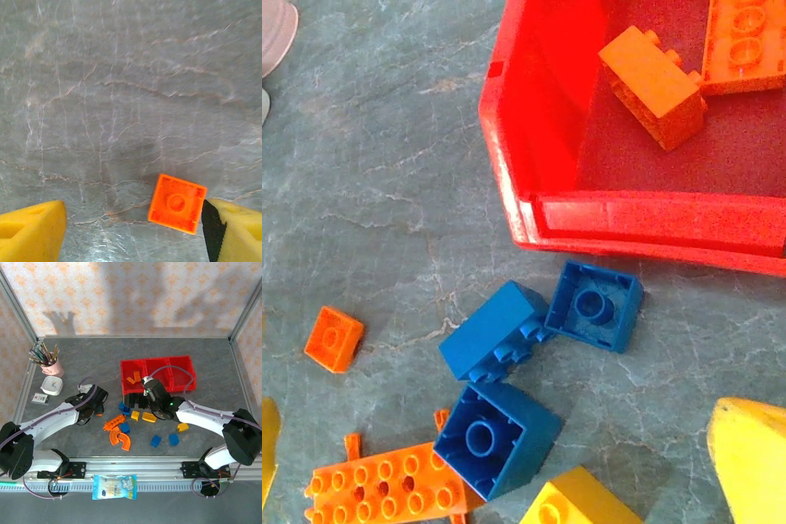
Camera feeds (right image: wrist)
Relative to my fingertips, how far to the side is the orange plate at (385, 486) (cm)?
5.5 left
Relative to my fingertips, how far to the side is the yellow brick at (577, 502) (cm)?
2.9 right
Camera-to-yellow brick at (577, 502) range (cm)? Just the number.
15.0
